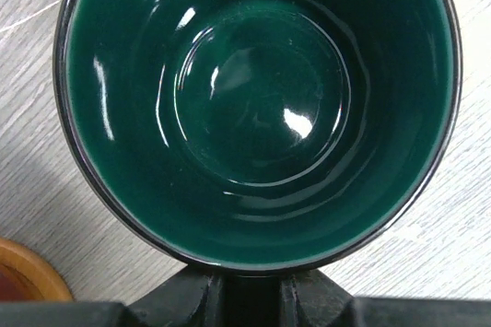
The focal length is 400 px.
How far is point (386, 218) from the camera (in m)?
0.093
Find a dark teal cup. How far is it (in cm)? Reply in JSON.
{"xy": [259, 83], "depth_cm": 13.9}
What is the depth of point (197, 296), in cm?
8.4
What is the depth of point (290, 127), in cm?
14.2
